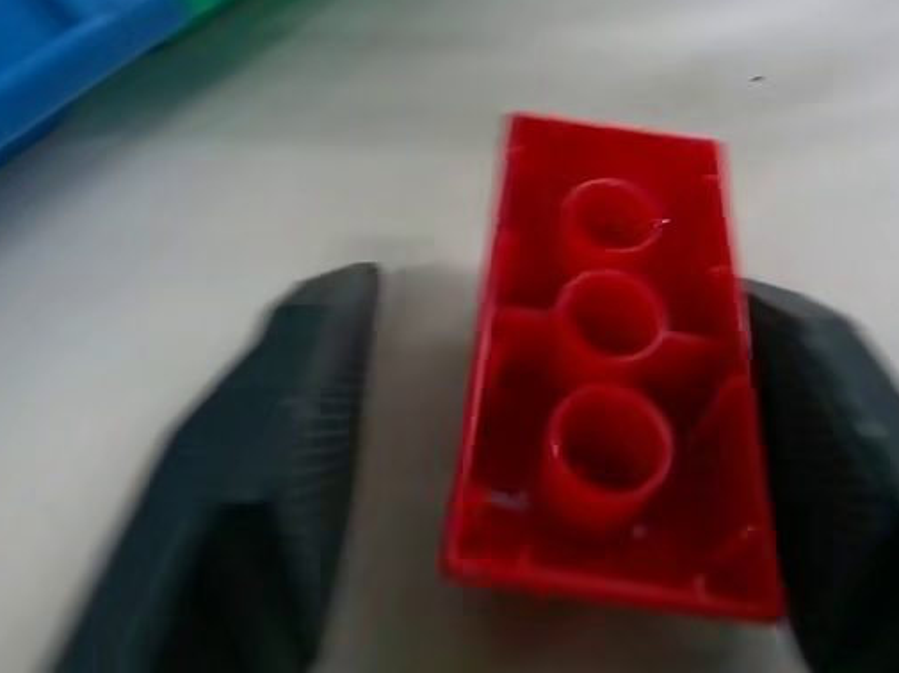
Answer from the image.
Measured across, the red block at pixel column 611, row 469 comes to 3cm.
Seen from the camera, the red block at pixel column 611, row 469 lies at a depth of 8cm.
